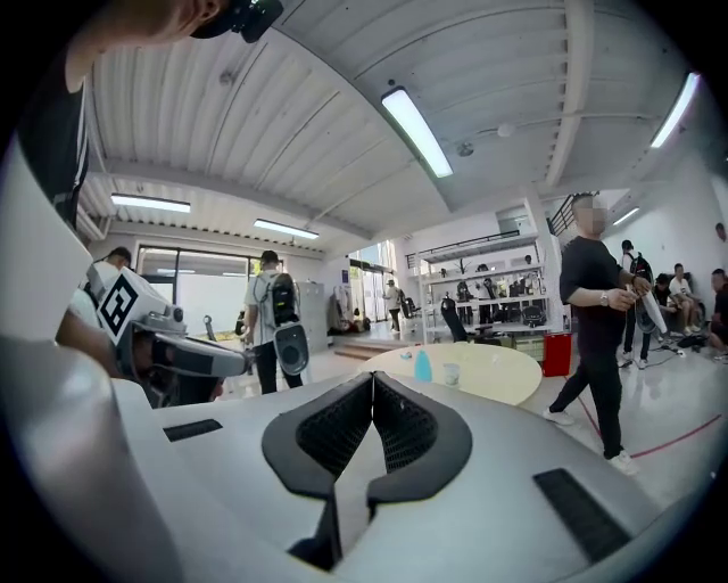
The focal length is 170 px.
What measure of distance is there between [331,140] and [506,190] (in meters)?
2.90

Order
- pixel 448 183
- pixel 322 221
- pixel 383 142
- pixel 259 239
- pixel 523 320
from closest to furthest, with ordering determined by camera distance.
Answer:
pixel 383 142, pixel 523 320, pixel 448 183, pixel 322 221, pixel 259 239

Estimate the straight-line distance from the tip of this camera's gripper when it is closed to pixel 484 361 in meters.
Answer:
1.03

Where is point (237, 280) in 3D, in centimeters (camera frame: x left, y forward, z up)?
(332.3, 362.8, 23.4)

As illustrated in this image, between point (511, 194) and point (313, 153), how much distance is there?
314.4 centimetres

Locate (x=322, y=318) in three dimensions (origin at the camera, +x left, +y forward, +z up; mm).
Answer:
(1344, 4615, -780)

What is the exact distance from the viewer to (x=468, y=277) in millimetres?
2375

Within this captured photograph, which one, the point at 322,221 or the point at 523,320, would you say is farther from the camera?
the point at 322,221

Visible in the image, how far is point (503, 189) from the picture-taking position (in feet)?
7.59

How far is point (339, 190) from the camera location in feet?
7.91

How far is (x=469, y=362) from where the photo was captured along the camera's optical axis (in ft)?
2.81

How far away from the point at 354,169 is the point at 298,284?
3.01 m

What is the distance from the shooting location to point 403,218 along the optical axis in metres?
3.45

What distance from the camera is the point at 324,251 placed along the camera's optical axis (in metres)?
5.17

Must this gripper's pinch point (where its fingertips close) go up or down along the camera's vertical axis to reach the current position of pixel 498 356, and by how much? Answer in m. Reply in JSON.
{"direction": "down", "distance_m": 0.343}

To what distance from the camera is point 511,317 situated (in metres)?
2.56

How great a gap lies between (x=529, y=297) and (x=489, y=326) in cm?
70.7

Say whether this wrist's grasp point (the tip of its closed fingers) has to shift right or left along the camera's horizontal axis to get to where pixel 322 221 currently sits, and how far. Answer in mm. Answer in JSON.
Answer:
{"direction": "left", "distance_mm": 888}

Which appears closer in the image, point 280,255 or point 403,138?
point 403,138

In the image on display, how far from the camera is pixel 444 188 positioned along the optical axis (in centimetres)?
247.0

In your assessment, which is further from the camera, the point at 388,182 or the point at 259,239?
the point at 259,239

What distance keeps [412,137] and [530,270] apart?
2472mm

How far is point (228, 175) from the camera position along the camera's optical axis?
63.32 inches

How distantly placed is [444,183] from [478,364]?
2.67 m

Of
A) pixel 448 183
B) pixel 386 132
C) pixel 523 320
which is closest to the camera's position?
pixel 386 132

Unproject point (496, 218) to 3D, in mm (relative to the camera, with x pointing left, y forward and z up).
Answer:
(-5873, 6653, 3378)

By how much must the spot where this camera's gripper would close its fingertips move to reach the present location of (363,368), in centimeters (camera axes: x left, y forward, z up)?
(3.9, 88.0, -42.1)
